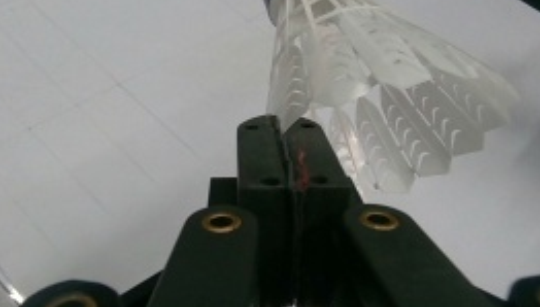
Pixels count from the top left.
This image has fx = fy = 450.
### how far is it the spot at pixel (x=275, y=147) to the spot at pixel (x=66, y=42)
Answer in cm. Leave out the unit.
23.9

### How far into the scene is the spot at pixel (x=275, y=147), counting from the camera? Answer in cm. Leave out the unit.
10.2

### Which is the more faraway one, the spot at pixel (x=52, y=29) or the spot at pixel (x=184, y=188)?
spot at pixel (x=52, y=29)

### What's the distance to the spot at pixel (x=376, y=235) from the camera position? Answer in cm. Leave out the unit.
7.4

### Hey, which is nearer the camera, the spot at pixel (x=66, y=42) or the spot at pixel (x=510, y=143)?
spot at pixel (x=66, y=42)

